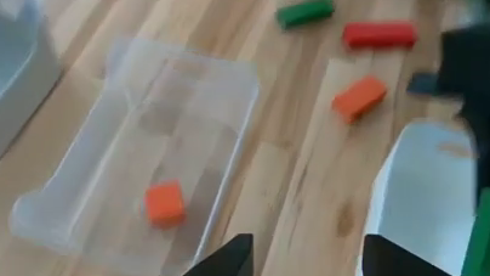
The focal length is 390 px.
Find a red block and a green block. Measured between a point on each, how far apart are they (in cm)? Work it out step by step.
Red block: pixel (366, 34), depth: about 48.5 cm
Green block: pixel (315, 10), depth: about 49.0 cm
Difference across the image: about 7.0 cm
Depth difference = 49.0 - 48.5 = 0.5 cm
Distance = sqrt(difference across the image^2 + depth difference^2) = sqrt(7.0^2 + 0.5^2) = 7.0 cm
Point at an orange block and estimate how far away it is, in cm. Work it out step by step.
Position in the image: (362, 97)
Edge pixels: (351, 85), (369, 110)
Size in pixels = sqrt((369 - 351)^2 + (110 - 85)^2) = 31 px
Actual size: about 3.5 cm
Depth = focal length * actual size / size in pixels = 390 * 3.5 / 31 = 44.0 cm
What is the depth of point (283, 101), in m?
0.444
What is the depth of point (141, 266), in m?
0.353
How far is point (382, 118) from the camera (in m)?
0.454
